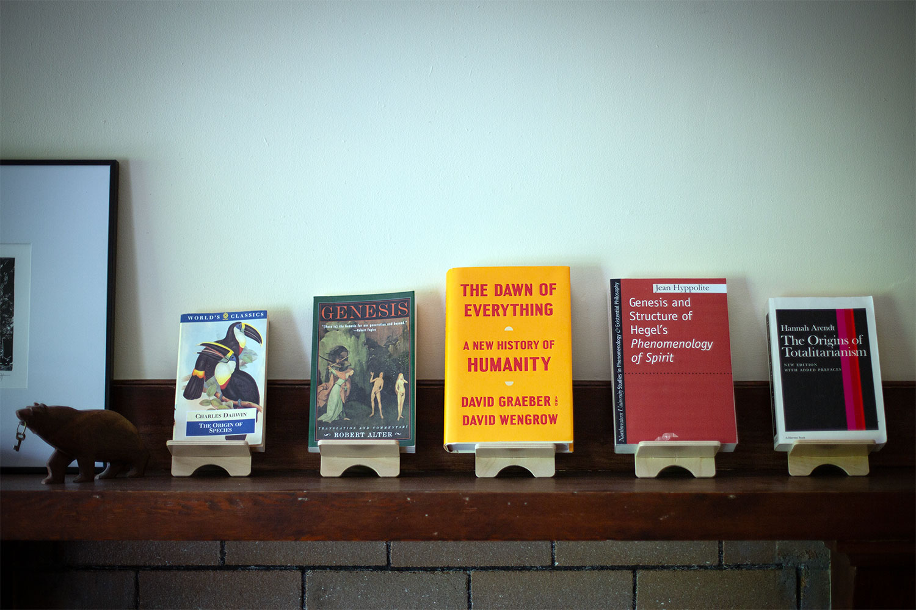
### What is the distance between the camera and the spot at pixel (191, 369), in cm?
105.5 centimeters

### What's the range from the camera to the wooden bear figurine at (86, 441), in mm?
969 millimeters

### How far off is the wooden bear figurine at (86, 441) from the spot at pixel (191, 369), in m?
0.157 meters

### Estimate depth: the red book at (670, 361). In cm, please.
102.7 centimeters

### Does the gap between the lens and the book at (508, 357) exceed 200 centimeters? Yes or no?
No

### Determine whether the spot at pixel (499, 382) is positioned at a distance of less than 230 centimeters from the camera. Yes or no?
Yes

